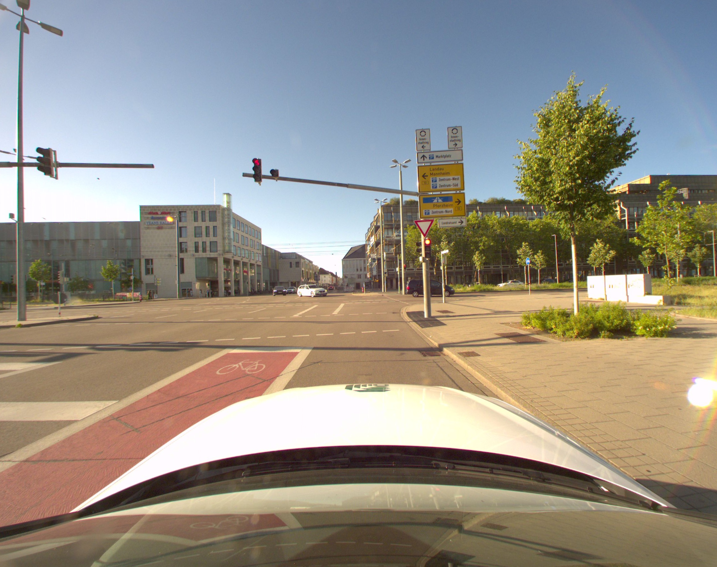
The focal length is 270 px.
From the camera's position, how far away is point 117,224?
197ft

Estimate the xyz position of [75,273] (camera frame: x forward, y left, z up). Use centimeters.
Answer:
(5549, 5964, 165)

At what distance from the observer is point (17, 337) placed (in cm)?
837

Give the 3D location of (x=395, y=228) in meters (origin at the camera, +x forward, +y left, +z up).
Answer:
(67.29, -8.03, 13.13)

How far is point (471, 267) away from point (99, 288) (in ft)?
285

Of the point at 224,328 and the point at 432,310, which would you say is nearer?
the point at 224,328

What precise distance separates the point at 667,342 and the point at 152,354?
1078 cm

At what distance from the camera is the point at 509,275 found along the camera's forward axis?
227 ft

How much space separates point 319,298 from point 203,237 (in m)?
48.0

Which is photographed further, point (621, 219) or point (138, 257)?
point (621, 219)

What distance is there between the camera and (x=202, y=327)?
9.77m

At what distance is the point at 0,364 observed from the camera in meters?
5.37

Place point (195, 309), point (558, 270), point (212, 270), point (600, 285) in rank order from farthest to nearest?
point (558, 270), point (212, 270), point (195, 309), point (600, 285)

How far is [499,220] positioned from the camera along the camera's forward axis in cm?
5442

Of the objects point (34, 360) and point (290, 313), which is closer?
point (34, 360)

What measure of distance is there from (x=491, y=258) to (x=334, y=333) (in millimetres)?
54772

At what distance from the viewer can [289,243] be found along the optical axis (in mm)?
33678

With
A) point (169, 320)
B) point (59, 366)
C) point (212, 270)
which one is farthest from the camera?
point (212, 270)

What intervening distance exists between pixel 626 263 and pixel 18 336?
100066 millimetres

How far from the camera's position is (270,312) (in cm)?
1473

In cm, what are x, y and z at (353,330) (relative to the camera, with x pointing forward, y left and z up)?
(873, 32, -155)

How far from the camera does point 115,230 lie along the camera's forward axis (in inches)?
2364

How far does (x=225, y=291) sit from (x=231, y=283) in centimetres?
1088
